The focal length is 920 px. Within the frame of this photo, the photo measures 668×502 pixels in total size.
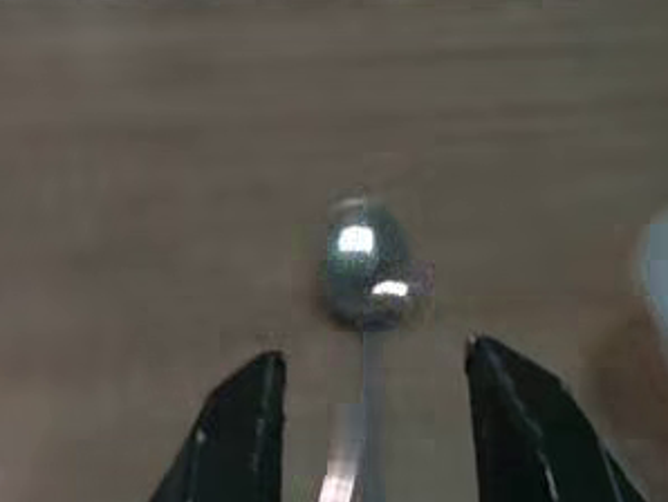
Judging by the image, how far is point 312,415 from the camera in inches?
11.86

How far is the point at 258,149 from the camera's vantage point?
464 millimetres

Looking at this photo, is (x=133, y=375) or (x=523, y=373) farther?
(x=133, y=375)

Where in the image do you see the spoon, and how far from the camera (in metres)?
(359,370), 0.321 metres

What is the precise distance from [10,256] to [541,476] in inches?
12.80

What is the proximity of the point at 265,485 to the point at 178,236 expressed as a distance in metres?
0.31

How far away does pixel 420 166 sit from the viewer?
1.500 ft

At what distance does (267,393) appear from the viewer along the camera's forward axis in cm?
9.7

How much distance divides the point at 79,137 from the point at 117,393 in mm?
195

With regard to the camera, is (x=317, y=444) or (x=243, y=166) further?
(x=243, y=166)

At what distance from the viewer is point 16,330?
331 millimetres

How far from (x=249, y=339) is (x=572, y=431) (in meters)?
0.25

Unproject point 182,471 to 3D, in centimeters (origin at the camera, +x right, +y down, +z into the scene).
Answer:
(-1.4, 2.0, 8.4)

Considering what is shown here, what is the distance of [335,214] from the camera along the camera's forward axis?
0.41 m

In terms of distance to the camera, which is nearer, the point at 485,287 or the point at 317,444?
the point at 317,444

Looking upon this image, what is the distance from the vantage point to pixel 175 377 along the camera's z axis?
314mm

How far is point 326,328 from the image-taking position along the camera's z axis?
34.1cm

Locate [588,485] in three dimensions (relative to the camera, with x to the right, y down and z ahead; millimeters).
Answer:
(22, 20, 80)
